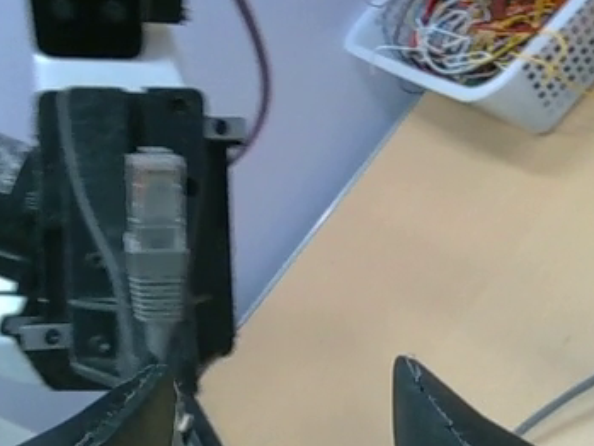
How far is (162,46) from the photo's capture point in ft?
0.916

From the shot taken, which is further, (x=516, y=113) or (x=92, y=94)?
(x=516, y=113)

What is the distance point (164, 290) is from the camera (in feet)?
0.550

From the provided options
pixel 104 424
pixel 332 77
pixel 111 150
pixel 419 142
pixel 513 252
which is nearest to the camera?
pixel 104 424

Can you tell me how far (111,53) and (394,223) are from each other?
49.8 cm

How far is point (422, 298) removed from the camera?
62.7 cm

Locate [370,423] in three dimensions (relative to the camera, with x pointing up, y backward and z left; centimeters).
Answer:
(-17.6, -57.9, -6.5)

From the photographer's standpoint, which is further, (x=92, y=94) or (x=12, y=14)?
(x=12, y=14)

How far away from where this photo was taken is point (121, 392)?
0.390 feet

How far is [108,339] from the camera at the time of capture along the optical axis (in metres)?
0.234

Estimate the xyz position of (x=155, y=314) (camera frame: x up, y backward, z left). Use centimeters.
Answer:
(-2.3, -17.2, 3.6)

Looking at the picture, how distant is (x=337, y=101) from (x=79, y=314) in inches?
26.57

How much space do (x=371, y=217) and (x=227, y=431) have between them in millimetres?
289

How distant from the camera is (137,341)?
0.590 feet

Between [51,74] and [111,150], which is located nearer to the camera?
[111,150]

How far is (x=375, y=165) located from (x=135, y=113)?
609mm

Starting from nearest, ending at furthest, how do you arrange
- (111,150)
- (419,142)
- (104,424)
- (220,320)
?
(104,424), (111,150), (220,320), (419,142)

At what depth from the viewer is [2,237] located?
307mm

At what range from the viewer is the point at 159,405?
0.121 metres

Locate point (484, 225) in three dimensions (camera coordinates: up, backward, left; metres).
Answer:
(-0.003, -0.627, -0.175)

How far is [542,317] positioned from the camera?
51.5 centimetres

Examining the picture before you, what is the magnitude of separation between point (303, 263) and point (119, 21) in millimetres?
575

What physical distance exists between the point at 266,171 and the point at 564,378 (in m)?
0.488
